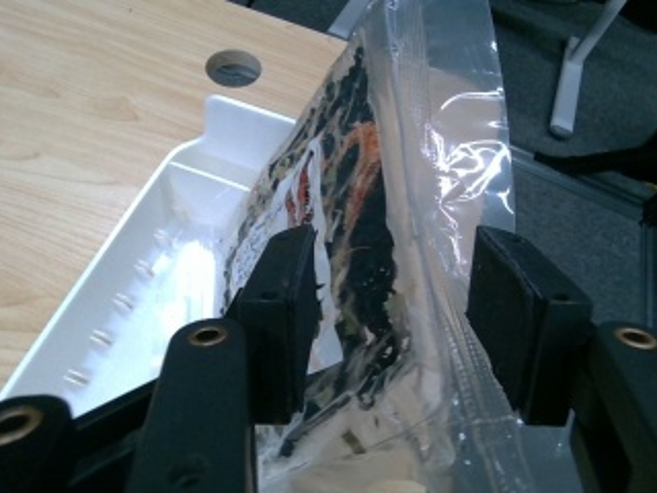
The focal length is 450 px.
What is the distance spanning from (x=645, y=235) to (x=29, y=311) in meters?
1.337

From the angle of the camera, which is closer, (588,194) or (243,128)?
(243,128)

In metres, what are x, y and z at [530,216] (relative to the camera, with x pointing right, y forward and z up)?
(0.521, 1.117, 0.077)

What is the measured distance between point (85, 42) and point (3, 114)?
0.098 meters

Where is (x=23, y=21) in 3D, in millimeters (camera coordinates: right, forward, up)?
(-270, 410, 200)

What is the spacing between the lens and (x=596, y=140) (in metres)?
1.292

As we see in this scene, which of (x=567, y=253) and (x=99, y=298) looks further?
(x=567, y=253)

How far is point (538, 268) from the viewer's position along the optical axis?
3.17 inches

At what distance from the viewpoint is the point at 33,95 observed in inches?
14.72

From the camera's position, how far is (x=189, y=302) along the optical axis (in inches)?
11.96

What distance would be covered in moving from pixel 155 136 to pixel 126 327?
16.2 centimetres

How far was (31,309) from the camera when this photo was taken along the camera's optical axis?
294 mm

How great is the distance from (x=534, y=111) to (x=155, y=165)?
1282 mm

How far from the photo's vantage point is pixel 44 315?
0.293 m

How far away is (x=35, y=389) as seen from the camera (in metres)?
0.235

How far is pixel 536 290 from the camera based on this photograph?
0.074m

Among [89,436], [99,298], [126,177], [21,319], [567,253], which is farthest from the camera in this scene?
[567,253]

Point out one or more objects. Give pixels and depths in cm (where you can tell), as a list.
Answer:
- tray [175,194]: 30.7 cm
- bag [382,206]
